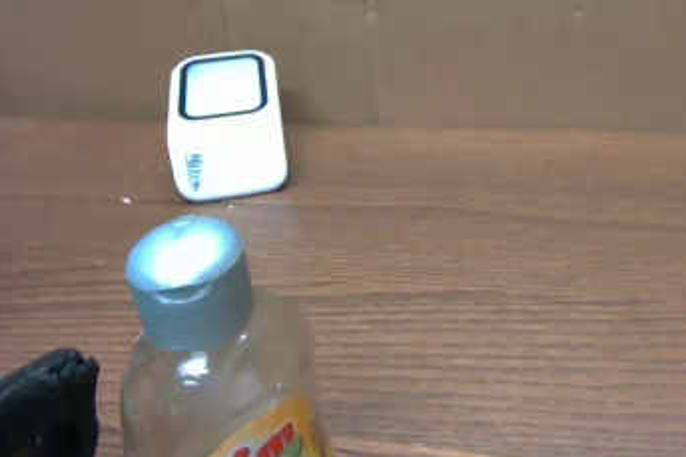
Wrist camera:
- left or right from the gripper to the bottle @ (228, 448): left
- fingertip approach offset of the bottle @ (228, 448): 6 centimeters
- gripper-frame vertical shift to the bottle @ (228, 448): 8 centimeters down
